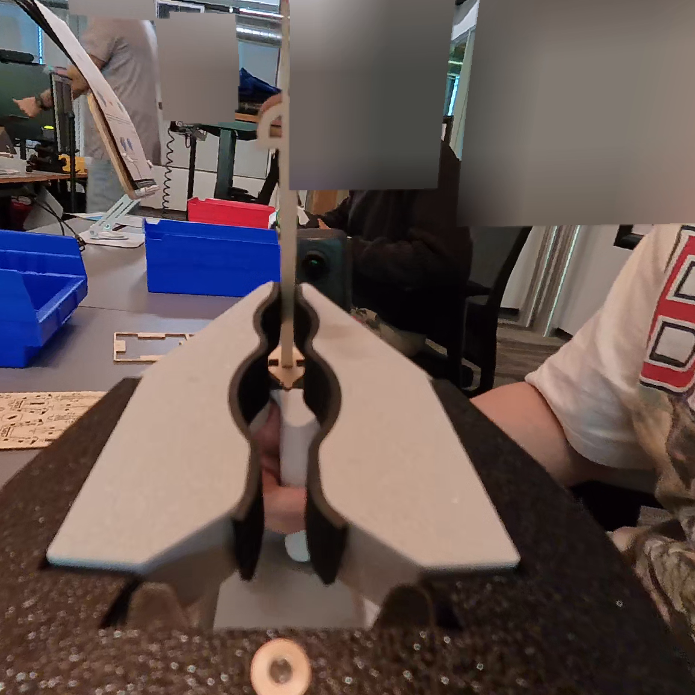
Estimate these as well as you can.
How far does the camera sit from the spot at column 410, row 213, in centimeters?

113.7 cm

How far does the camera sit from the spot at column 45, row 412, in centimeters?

37.6 cm

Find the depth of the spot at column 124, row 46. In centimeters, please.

175.0 cm

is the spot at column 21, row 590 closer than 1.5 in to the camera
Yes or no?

no

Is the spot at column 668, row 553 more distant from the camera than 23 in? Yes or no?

no

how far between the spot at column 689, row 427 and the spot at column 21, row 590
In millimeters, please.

354 mm

